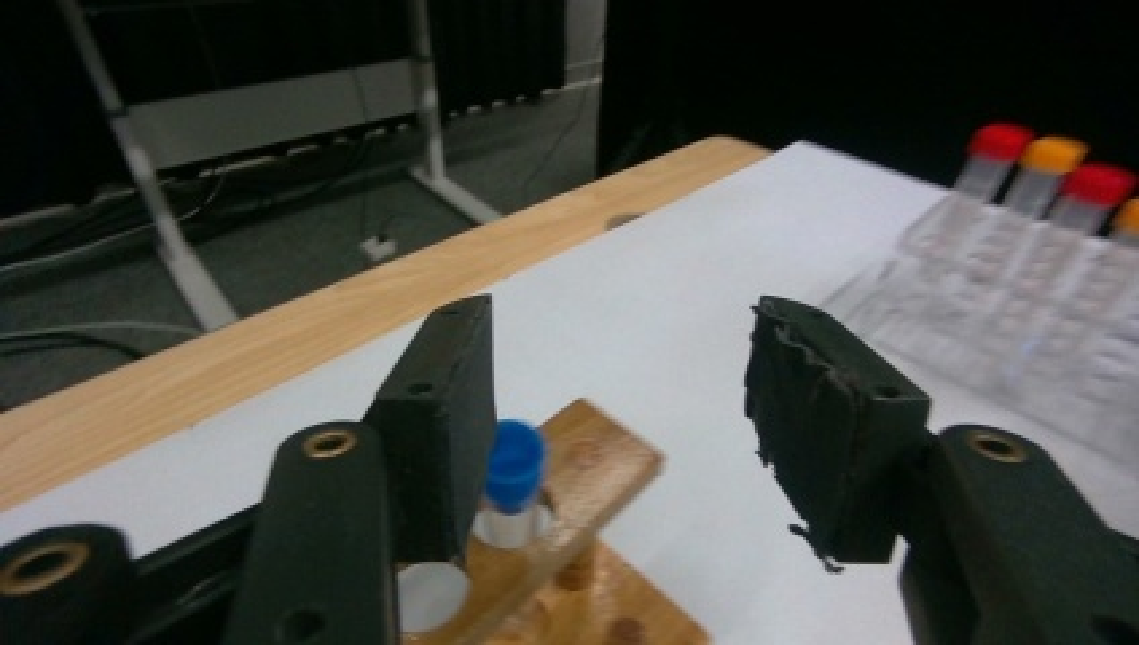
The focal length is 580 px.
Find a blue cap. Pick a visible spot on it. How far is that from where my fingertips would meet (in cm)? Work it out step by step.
Where the fingertips would meet: at (623, 357), depth: about 11.2 cm
Blue cap: at (517, 468), depth: about 12.7 cm
Forward = object depth - fingertip depth = 12.7 - 11.2 = 1.5 cm
Right of the fingertips: about -2.2 cm
Down from the fingertips: about 2.5 cm
Distance = sqrt(forward^2 + right^2 + down^2) = sqrt(1.5^2 + (-2.2)^2 + 2.5^2) = 3.7 cm
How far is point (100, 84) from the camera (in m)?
1.167
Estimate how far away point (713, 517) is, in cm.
25.5
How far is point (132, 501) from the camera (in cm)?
24.9
